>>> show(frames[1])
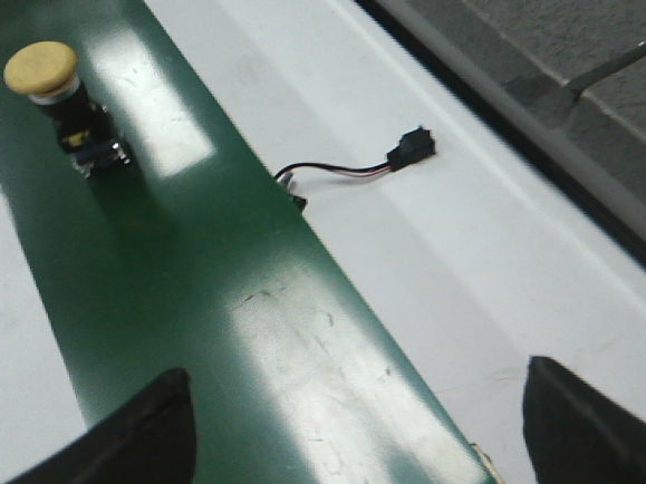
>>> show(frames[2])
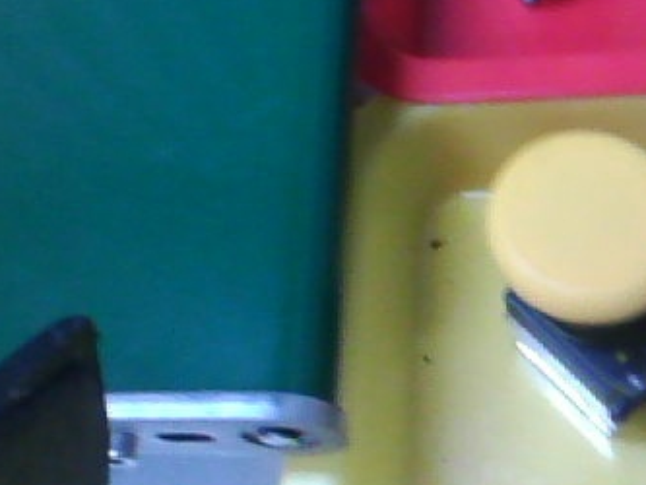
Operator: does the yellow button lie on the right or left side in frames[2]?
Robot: right
